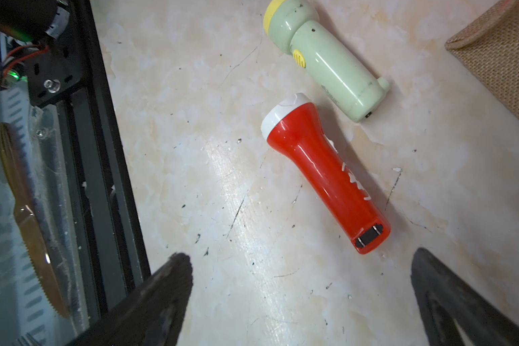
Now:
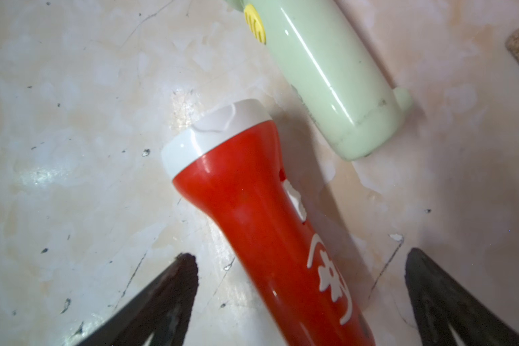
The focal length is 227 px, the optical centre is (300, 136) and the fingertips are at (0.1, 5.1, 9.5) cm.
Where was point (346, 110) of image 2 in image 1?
[351, 91]
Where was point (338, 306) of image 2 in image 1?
[361, 192]
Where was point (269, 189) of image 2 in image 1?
[316, 137]
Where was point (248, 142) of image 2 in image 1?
[302, 112]
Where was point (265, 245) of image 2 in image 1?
[317, 162]
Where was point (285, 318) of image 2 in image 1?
[333, 199]
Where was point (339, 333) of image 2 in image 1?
[363, 207]
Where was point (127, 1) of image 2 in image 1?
[222, 60]
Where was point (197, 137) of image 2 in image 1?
[280, 111]
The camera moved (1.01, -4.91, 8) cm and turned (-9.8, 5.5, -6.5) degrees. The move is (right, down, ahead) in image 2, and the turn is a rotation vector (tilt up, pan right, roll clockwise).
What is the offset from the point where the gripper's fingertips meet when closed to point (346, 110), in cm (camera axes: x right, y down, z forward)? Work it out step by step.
Match in image 1: (351, 91)
Lens distortion: small, but non-square pixels can throw off triangulation
Estimated depth ≈ 9.1 cm
Right of the camera = (x - centre x) * depth / focal length = (346 - 300) * 9.1 / 227 = 1.8 cm
Down from the camera = (y - centre y) * depth / focal length = (110 - 136) * 9.1 / 227 = -1.0 cm
Offset = (right, down, depth) - fingertips = (1.8, -1.0, 9.1) - (0.1, 5.1, 9.5) = (1.7, -6.1, -0.4) cm
Between the fingers? no
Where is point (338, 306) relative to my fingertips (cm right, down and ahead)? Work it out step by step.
Match in image 1: (361, 192)
Lens distortion: small
With the camera's turn undone = (361, 192) rotated by (9.8, -5.5, 6.5) degrees = (333, 156)
Parallax in y = 156 - 306 = -150 px
Pixels from centre = 156 - 136 = 20 px
Depth = (focal length * move down - pixels from centre * move ahead) / parallax = (227 * (-4.91) - 20 * 8) / (-150) = (-1114.57 - 160) / (-150) = -1274.57 / (-150) = 8.5 cm
Right of the camera ≈ 1.4 cm
Down from the camera ≈ 5.9 cm
Offset = (right, down, depth) - fingertips = (1.4, 5.9, 8.5) - (0.1, 5.1, 9.5) = (1.3, 0.8, -1.0) cm
Between the fingers? yes
